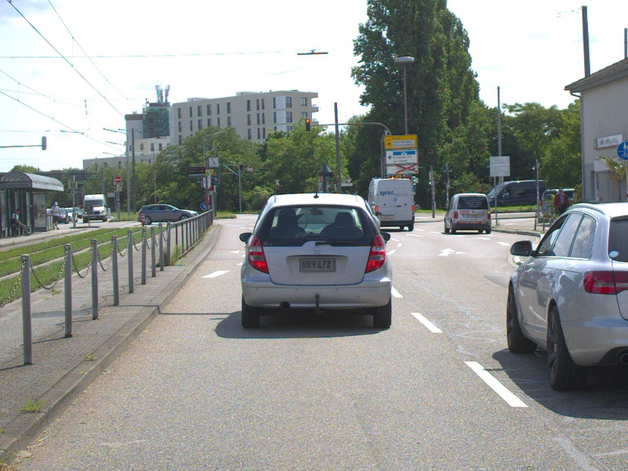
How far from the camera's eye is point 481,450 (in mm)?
8580

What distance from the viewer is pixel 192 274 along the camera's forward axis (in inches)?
1045

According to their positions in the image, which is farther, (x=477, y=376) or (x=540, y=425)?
(x=477, y=376)

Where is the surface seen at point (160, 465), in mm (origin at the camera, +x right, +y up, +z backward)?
(-867, -1289, -8129)

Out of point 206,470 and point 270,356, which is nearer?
point 206,470

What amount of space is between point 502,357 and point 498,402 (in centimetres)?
315

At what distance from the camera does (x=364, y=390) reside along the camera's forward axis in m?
11.3

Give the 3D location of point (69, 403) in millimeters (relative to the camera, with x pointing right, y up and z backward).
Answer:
(-1701, -1158, -10008)

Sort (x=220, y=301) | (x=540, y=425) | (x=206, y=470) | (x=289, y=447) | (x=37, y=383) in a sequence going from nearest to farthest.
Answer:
(x=206, y=470) → (x=289, y=447) → (x=540, y=425) → (x=37, y=383) → (x=220, y=301)

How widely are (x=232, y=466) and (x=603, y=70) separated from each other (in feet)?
239

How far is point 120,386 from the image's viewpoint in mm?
11410

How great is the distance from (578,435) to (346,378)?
3121mm

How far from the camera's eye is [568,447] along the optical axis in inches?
347

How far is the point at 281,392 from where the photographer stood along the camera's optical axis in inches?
441

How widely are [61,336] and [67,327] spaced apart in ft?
2.98

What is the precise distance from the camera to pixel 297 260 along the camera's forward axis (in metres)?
16.0

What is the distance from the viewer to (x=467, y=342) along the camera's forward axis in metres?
15.6

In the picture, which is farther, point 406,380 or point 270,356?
point 270,356

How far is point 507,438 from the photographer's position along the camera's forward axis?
8.94 m

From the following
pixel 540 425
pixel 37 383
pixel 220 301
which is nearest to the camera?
pixel 540 425

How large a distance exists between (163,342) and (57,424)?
552 centimetres

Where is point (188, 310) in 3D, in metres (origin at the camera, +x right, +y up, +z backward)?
(-1.69, -1.00, -19.36)

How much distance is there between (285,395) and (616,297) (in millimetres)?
2643
